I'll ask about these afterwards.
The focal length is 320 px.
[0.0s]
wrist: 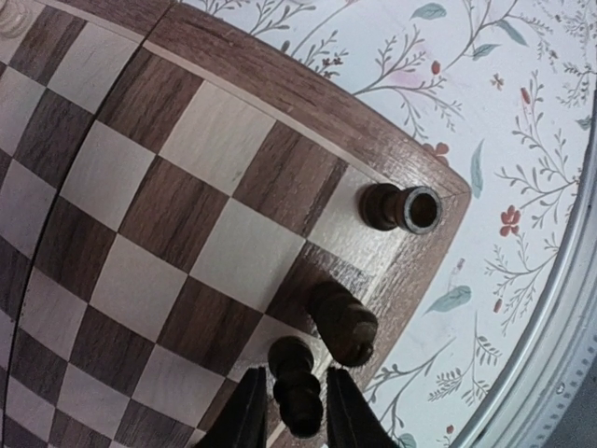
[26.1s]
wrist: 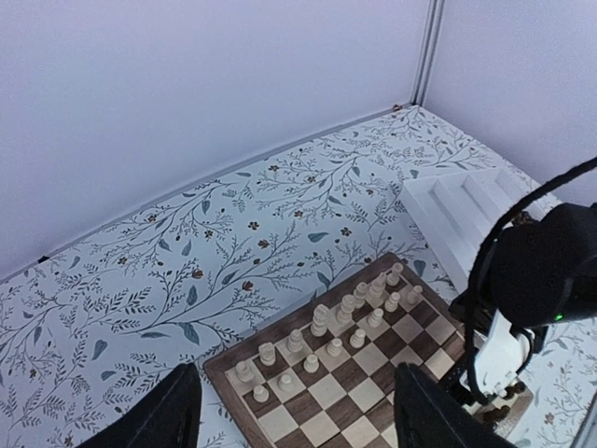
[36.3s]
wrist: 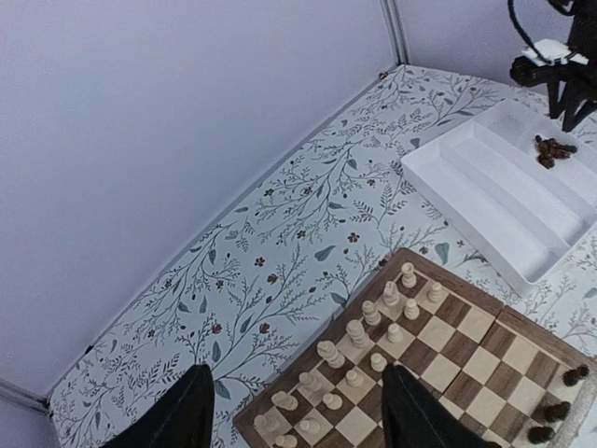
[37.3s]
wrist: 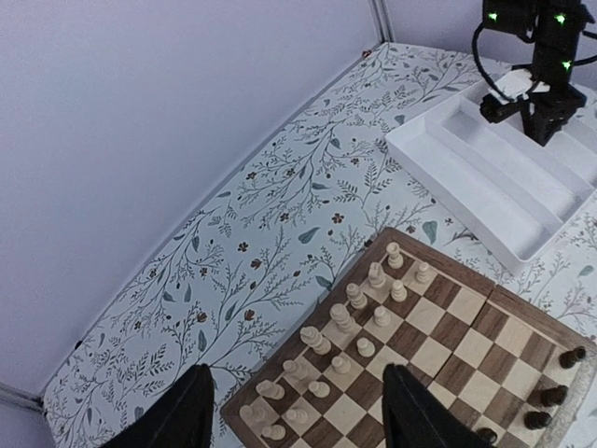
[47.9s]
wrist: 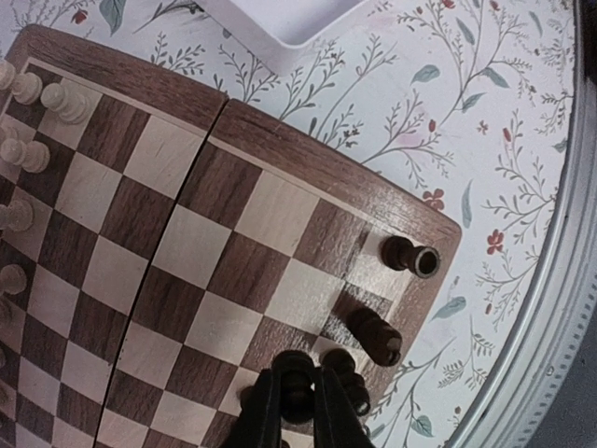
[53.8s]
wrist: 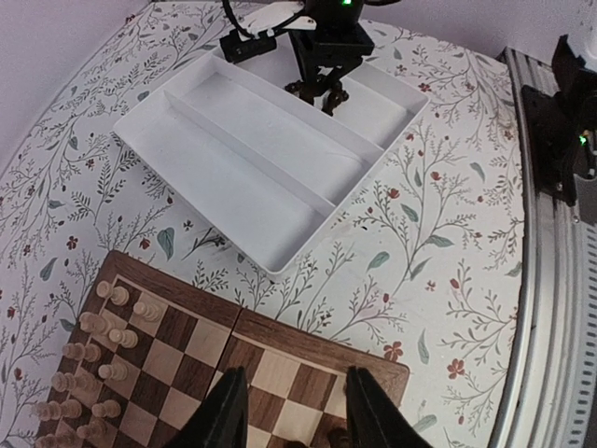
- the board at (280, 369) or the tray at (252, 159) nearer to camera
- The board
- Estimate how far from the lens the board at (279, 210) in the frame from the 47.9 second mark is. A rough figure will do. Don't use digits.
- Fourteen centimetres
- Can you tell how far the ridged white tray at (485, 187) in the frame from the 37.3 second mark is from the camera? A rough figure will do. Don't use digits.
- Thirty-seven centimetres
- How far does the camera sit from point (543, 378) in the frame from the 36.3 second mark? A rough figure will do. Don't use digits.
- Twenty-one centimetres
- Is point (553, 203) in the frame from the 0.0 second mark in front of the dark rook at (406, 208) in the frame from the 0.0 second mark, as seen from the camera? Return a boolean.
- False
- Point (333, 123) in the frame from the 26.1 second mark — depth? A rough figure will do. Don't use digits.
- Seventy-one centimetres
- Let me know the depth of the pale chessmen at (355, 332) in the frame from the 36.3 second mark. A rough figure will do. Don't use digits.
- Twenty-eight centimetres
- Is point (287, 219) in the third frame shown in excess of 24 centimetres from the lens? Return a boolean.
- True
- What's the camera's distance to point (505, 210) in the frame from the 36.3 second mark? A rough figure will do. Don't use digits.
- Thirty-seven centimetres
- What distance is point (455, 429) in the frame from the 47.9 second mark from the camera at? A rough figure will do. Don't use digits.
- Twenty centimetres
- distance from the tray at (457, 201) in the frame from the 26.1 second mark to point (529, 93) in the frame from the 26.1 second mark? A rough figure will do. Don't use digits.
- Thirty-six centimetres
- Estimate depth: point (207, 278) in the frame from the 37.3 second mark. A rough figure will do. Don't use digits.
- Forty-four centimetres
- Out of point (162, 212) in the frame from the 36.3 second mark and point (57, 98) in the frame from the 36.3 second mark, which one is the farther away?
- Point (162, 212) in the frame from the 36.3 second mark
